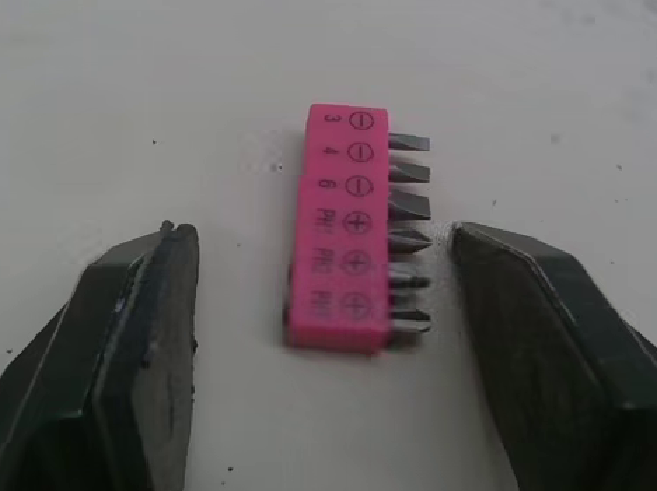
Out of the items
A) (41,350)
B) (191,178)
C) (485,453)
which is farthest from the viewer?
(191,178)

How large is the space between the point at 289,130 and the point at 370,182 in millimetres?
23

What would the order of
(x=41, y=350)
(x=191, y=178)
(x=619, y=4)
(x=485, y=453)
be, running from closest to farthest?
(x=41, y=350)
(x=485, y=453)
(x=191, y=178)
(x=619, y=4)

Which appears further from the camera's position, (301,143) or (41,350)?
(301,143)

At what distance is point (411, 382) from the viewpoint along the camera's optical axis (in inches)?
3.56

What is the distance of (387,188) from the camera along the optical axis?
0.099 meters

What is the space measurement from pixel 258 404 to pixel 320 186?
0.128ft

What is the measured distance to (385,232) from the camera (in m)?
0.094

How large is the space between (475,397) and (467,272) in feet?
0.072

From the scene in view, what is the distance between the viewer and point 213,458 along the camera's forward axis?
82mm

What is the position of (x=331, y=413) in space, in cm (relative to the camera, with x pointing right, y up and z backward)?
(0.0, -2.7, -8.7)

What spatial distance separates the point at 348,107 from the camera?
0.356ft

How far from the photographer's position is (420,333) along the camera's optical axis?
9.4 centimetres

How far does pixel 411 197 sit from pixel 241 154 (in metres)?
0.034

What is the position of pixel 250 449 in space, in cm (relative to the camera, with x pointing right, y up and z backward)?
(-1.2, -3.2, -8.4)

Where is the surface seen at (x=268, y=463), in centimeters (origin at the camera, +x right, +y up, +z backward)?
(-0.9, -3.3, -8.3)

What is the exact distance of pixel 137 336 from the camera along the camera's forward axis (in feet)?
0.199

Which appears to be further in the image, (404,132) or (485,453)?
(404,132)

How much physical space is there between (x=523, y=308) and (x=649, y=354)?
0.054ft

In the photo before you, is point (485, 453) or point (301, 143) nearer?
point (485, 453)

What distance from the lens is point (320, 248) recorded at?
0.091 meters

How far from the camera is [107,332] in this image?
6.1 cm
